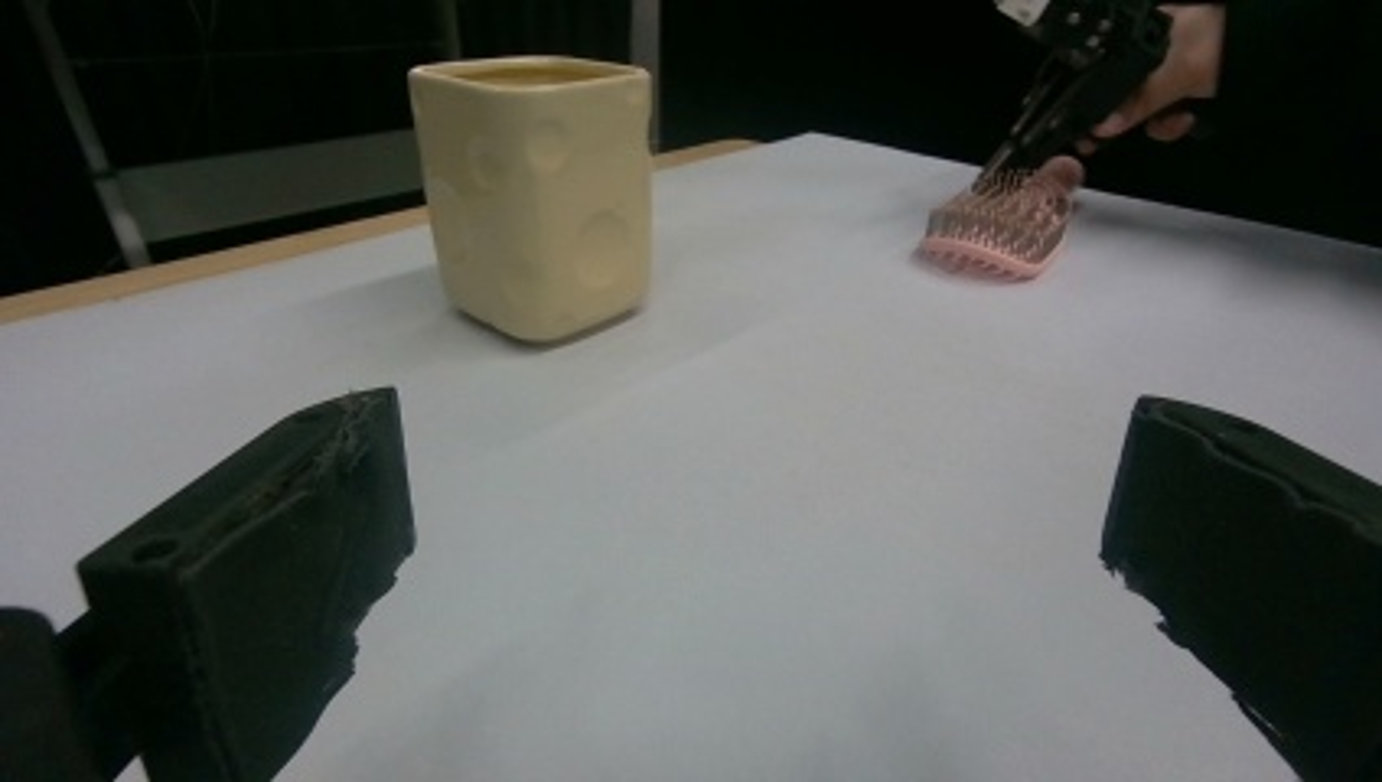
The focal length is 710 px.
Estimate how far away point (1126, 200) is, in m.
0.561
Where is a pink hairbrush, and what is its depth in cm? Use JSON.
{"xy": [995, 229], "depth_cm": 40.9}
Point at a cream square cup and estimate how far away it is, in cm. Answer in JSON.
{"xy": [529, 122], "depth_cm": 26.2}
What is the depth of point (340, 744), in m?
0.157
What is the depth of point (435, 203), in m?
0.309
